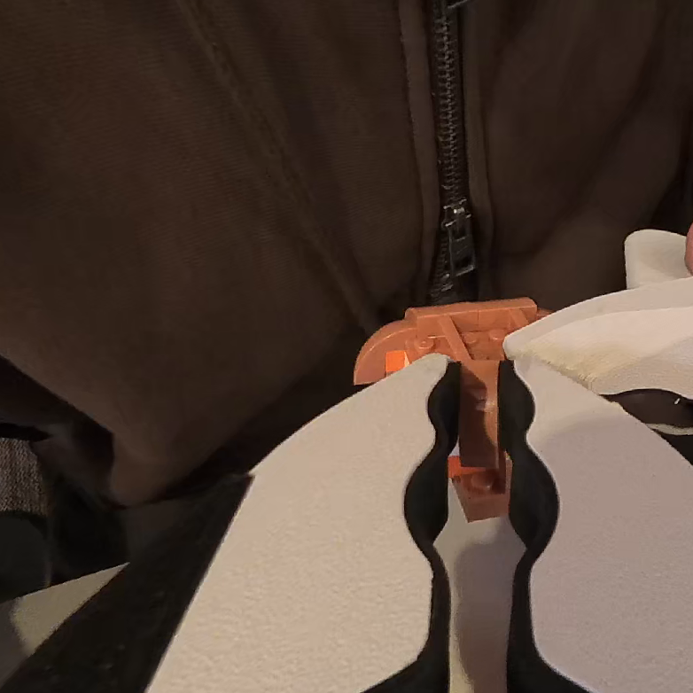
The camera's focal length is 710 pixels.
how far behind the point at <584, 396>, depth-wise, is the brown zipped hoodie seen at <185, 66>, in cm? Just the number.
Answer:
6.1
Depth estimate for the point at <289, 213>, please. Give it in cm. Just the number.
Answer:
20.6
Answer this for the image: the point at <502, 54> closer to the camera than the point at <541, 457>?
Answer:
No
How much distance separates the camera from the point at <549, 546>, in cm? Just the number.
Answer:
8.0
